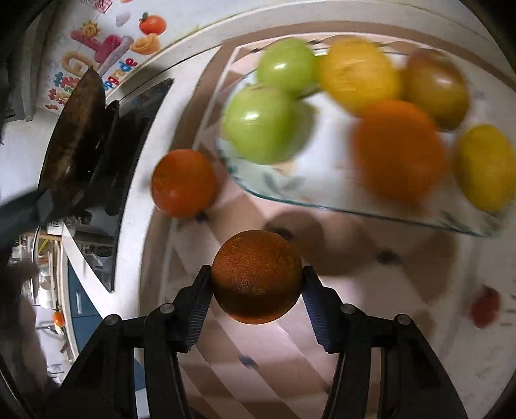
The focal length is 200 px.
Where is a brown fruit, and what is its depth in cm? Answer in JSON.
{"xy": [257, 267], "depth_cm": 9.1}
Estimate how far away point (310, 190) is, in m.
0.13
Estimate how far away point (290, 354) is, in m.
0.13
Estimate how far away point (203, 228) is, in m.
0.18
